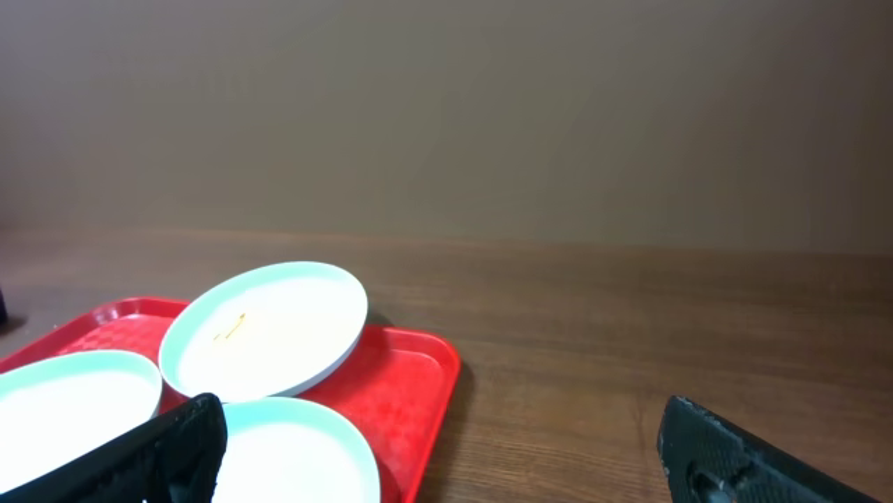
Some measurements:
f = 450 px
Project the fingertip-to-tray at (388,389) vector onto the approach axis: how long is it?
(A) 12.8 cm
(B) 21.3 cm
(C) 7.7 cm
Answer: B
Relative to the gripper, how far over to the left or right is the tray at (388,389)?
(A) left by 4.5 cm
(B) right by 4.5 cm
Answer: A
